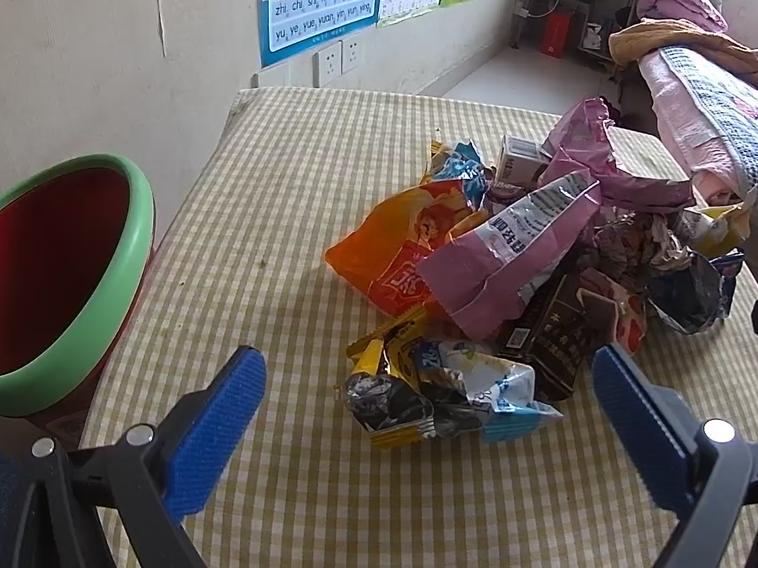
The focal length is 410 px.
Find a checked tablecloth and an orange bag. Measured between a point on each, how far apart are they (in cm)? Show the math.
Checked tablecloth: at (317, 511), depth ≈ 15.4 cm
Orange bag: at (397, 248), depth ≈ 24.9 cm
Difference across the image ≈ 12.8 cm
Depth difference = 24.9 − 15.4 = 9.5 cm
Straight-line distance = √(difference across the image² + depth difference²) = √(12.8² + 9.5²) = 15.9 cm
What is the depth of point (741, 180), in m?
0.409
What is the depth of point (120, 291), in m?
0.191
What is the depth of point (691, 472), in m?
0.054
